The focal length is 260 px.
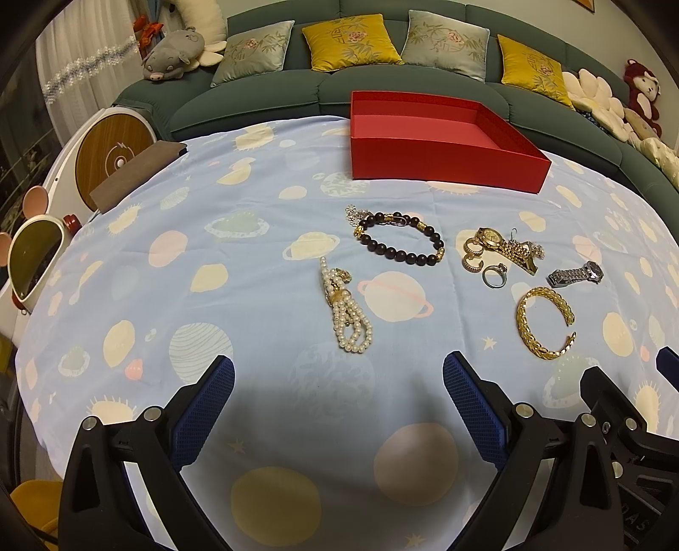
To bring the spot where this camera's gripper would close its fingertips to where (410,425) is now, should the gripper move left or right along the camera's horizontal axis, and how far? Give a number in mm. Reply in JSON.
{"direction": "right", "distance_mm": 38}

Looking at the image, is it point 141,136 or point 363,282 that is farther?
point 141,136

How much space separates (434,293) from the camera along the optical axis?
0.176 meters

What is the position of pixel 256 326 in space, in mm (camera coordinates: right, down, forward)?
(-56, 28, 168)

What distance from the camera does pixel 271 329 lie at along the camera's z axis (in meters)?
0.167

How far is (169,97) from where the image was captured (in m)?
0.792

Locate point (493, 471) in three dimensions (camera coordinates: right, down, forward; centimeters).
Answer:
(8.5, 10.5, 10.1)

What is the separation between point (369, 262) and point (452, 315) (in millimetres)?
73

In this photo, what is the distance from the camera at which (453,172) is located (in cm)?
24.6

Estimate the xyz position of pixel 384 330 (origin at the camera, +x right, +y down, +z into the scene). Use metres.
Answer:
(0.027, 0.029, 0.163)

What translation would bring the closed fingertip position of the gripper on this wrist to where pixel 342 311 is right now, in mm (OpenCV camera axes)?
(1, -18, 34)

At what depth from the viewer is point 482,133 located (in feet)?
1.160

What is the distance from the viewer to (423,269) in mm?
190

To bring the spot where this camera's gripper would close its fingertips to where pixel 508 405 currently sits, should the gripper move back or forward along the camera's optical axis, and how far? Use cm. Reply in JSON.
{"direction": "back", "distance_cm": 6.2}

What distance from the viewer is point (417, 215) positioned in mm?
226

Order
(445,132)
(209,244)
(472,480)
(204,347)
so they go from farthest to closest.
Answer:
(445,132) → (209,244) → (204,347) → (472,480)

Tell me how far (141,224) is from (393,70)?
1029 mm

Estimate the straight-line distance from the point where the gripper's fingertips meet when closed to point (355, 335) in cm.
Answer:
3.0

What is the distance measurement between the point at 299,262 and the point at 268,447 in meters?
0.134

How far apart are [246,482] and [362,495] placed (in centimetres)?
6.4

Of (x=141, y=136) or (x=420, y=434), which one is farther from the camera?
(x=141, y=136)

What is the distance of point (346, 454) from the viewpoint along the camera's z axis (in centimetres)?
11.9

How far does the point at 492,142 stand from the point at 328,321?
1.311 ft

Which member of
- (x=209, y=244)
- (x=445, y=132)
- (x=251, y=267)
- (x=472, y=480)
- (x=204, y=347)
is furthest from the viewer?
(x=445, y=132)

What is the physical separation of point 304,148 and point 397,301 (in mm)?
266

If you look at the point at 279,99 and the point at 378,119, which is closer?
the point at 378,119

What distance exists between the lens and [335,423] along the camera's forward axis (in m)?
0.130
